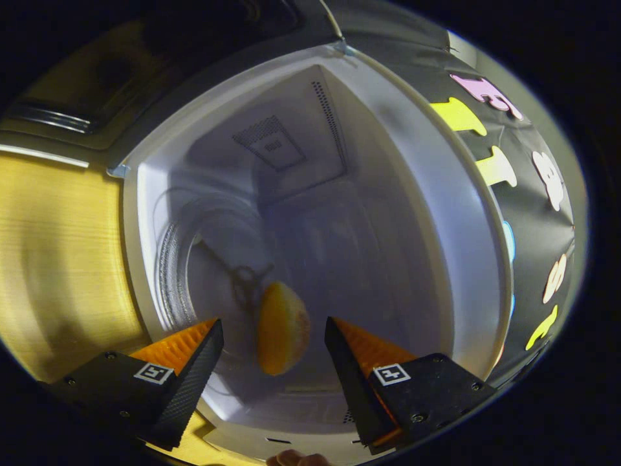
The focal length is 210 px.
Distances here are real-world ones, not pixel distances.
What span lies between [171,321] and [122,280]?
67mm

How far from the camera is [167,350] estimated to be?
0.077 metres

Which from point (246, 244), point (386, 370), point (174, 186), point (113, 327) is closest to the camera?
point (386, 370)

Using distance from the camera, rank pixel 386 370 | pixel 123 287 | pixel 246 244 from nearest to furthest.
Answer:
pixel 386 370 < pixel 123 287 < pixel 246 244

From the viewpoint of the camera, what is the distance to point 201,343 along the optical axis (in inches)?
3.71

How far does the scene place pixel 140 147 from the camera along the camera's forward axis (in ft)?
0.381

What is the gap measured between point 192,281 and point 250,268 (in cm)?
9.7

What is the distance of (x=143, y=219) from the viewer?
12.5 centimetres

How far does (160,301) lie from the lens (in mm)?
117

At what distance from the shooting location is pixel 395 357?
3.36 inches

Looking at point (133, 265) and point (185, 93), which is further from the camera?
point (133, 265)

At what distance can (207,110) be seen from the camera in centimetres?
11.3

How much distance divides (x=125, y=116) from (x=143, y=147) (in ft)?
0.135

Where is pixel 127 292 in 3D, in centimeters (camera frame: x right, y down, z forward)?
(-15.9, 6.1, 12.1)

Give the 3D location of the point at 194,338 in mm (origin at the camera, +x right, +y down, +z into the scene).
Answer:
(-70, 76, 98)

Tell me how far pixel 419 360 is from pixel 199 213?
0.729 ft

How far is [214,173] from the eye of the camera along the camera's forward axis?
0.208 meters

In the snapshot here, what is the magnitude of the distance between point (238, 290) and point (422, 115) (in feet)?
0.761

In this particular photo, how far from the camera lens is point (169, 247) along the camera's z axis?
0.460 ft

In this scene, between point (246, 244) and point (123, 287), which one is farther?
point (246, 244)

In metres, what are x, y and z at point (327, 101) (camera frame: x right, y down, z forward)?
(0.021, -0.129, 0.145)

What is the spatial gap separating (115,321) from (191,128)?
0.195 metres

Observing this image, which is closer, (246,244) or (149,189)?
(149,189)
